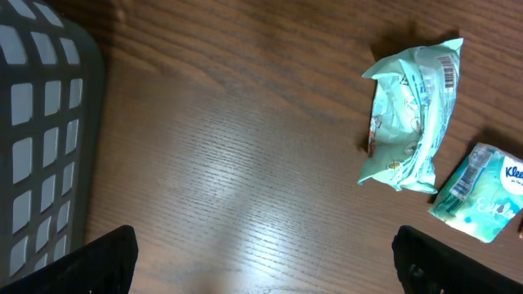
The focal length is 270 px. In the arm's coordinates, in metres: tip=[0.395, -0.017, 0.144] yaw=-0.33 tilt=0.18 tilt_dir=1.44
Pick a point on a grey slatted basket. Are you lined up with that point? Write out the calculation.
Grey slatted basket: pixel (51, 64)
Where the gripper would land: (269, 138)
Error right in the picture: about -0.130 m
Error up in the picture: about 0.062 m
Picture right, in the arm's axes = (cos(yaw), sin(yaw)) = (cos(-0.33), sin(-0.33)) = (0.946, -0.324)
Picture up, in the arm's axes = (-sin(yaw), cos(yaw)) = (0.324, 0.946)
Move = error right * picture right + error up * picture up = -0.130 * (0.946, -0.324) + 0.062 * (0.324, 0.946) = (-0.103, 0.101) m
Goal = tip + move = (0.395, -0.017) + (-0.103, 0.101) = (0.292, 0.084) m
Distance to move = sqrt((-0.103)^2 + 0.101^2) = 0.144 m
Lined up (within 0.02 m)? 0.144 >= 0.02, so no
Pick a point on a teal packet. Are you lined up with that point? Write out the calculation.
Teal packet: pixel (417, 74)
Where the gripper would land: (269, 138)
Error right in the picture: about 0.103 m
Error up in the picture: about 0.057 m
Picture right, in the arm's axes = (cos(yaw), sin(yaw)) = (cos(-0.33), sin(-0.33)) = (0.946, -0.324)
Picture up, in the arm's axes = (-sin(yaw), cos(yaw)) = (0.324, 0.946)
Move = error right * picture right + error up * picture up = 0.103 * (0.946, -0.324) + 0.057 * (0.324, 0.946) = (0.116, 0.021) m
Goal = tip + move = (0.395, -0.017) + (0.116, 0.021) = (0.511, 0.004) m
Distance to move = sqrt(0.116^2 + 0.021^2) = 0.118 m
Lined up (within 0.02 m)? 0.118 >= 0.02, so no
